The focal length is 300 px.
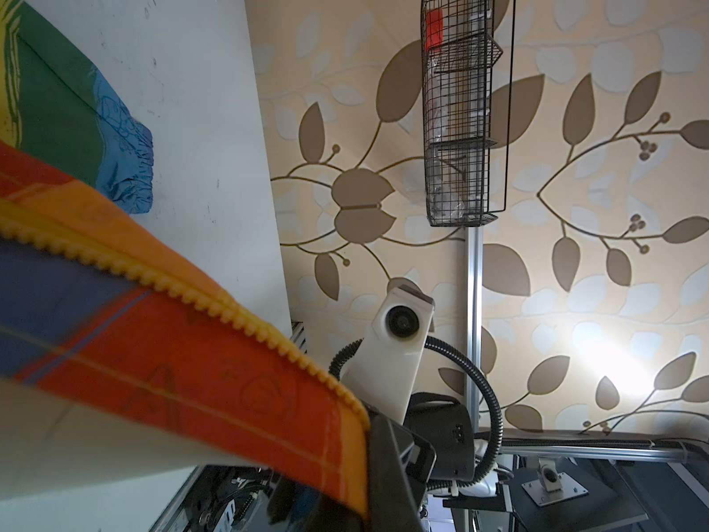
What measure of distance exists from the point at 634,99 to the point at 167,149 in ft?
2.456

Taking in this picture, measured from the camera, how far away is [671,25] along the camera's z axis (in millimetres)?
477

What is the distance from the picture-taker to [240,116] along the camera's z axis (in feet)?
1.630

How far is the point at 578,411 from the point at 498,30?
771 mm

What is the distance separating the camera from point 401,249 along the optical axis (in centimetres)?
65.4

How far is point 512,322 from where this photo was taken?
2.110 feet

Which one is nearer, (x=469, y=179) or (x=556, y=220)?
(x=469, y=179)

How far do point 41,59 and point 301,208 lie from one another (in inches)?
17.90

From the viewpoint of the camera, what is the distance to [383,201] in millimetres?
635

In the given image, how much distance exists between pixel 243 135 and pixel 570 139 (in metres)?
0.592

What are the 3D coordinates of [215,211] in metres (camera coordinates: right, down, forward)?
(-0.195, -0.072, 0.429)

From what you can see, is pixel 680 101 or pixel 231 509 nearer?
pixel 231 509

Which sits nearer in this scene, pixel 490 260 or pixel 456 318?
pixel 490 260

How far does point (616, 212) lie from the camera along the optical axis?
556mm

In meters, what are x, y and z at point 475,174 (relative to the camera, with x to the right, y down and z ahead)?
(0.220, -0.153, 0.527)

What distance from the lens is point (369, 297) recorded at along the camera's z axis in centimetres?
69.7

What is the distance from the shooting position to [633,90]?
0.506 m
